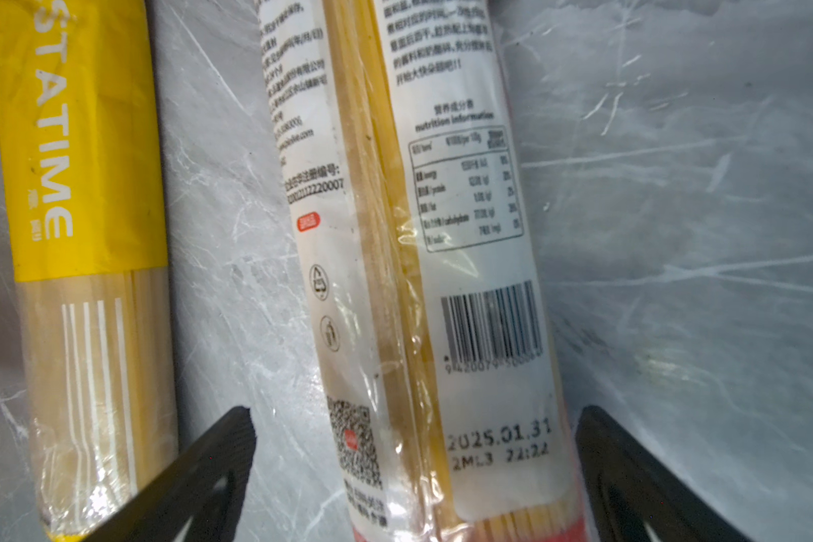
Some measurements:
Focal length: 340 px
**Question:** For alignment with the long yellow spaghetti bag at (382, 77), how should the TCP move across and up or down in its own frame? I need it in inches. A rough figure will do. Number only. Positive means left and up.
**Answer:** (0, 3)

**Question:** What's the along-axis gap between the gripper tips and the long yellow spaghetti bag at (382, 77)? I need it in inches. A rough figure will do. Number only.
**Answer:** 2

